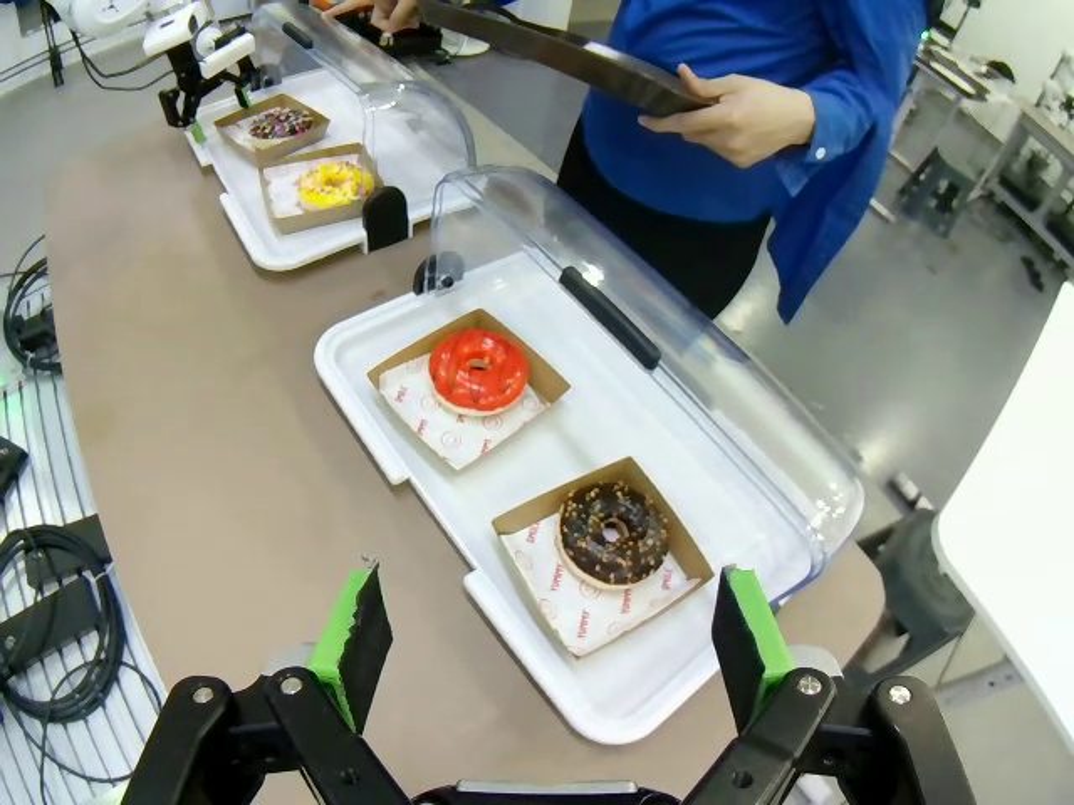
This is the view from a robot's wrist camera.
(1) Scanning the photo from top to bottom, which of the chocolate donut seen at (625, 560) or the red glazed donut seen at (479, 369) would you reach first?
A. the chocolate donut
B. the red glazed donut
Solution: B.
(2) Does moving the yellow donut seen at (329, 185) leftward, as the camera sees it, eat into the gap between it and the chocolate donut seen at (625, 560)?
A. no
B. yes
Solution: A.
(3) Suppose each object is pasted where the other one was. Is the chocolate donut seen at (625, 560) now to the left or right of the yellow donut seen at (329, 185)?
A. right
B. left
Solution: B.
